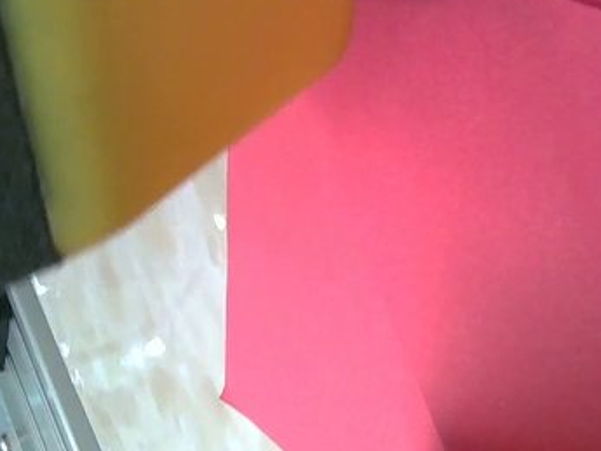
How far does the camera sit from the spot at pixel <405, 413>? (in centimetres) 9.9
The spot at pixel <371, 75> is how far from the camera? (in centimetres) 9.3
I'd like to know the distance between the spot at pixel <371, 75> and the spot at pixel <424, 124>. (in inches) 0.4
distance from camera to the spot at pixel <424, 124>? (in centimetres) 8.7
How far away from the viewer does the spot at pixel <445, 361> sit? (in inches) 3.6
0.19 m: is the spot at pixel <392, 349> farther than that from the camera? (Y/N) N
